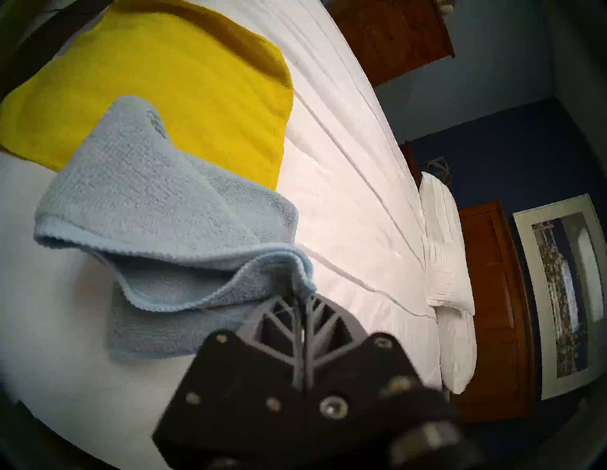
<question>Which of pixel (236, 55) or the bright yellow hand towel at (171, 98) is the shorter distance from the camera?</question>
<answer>the bright yellow hand towel at (171, 98)</answer>
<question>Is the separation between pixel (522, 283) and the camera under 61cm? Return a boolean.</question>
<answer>false</answer>
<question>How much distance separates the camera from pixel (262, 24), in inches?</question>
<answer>~12.2in</answer>
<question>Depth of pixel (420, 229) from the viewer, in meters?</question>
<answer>~1.072m</answer>
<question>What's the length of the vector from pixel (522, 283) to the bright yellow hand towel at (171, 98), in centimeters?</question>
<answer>~203.0cm</answer>
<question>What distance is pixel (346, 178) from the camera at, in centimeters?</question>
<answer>~42.1cm</answer>
